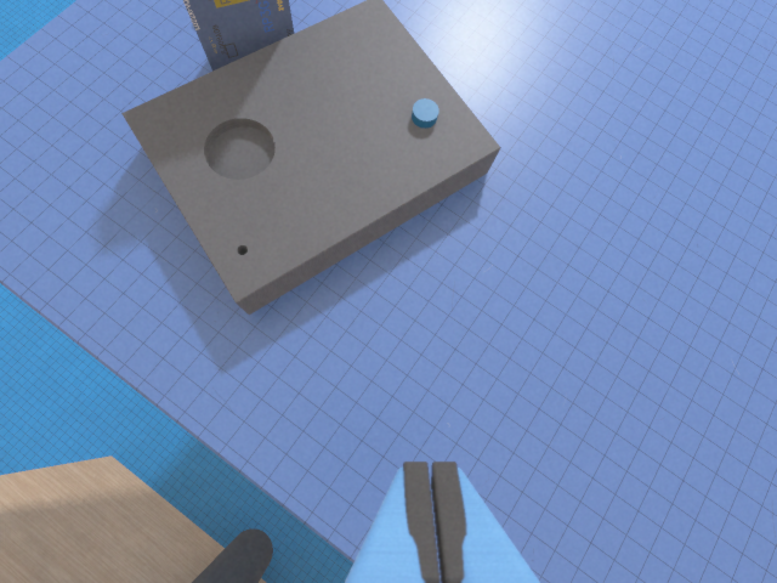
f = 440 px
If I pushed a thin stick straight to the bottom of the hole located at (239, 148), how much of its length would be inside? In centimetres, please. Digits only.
0.9

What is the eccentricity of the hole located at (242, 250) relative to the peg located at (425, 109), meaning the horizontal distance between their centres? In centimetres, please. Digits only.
15.1

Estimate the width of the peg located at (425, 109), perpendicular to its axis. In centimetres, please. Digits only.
1.8

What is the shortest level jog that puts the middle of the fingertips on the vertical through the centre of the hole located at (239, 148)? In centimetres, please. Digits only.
20.5

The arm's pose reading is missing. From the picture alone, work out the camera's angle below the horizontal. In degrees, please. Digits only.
74

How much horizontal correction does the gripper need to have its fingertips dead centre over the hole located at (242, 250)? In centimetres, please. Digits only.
14.2

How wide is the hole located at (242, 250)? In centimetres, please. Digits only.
0.6

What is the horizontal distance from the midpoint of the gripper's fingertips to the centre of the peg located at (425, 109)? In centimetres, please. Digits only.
21.1

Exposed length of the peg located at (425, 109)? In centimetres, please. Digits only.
0.8

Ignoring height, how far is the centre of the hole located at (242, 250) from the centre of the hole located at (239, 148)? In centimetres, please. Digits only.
7.0

